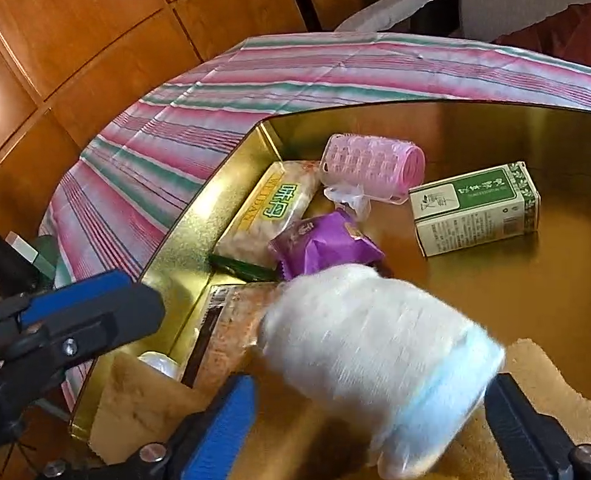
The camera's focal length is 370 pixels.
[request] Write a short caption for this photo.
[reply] Gripper over assorted items in a gold-coloured container
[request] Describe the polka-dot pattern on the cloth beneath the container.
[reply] The cloth has stripes, not polka dots.
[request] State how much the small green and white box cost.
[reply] Can't tell from the photo.
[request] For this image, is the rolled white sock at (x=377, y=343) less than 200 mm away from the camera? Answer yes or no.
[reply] Yes.
